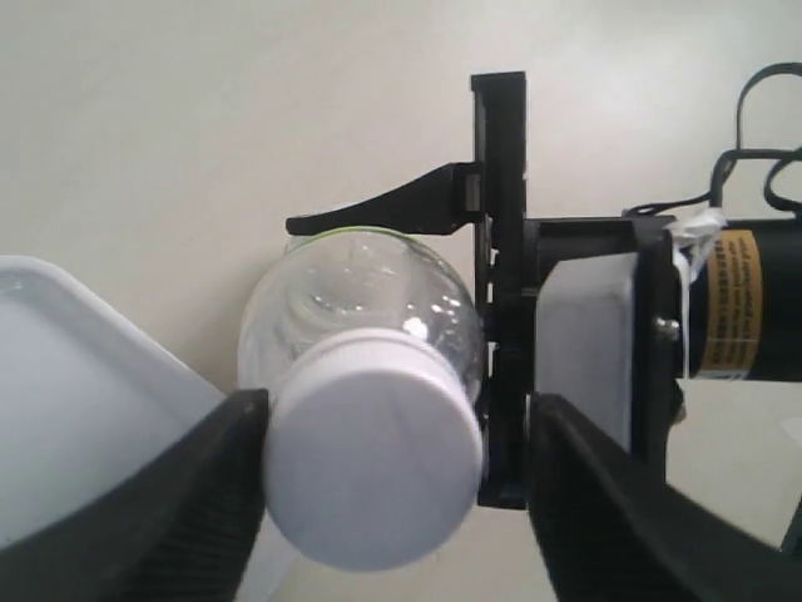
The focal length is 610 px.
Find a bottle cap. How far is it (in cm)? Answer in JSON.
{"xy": [371, 464], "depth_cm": 10.6}
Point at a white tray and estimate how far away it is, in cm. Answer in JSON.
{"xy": [95, 398], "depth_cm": 27.7}
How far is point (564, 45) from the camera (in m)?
0.432
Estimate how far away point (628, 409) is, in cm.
14.5
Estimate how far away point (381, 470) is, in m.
0.107
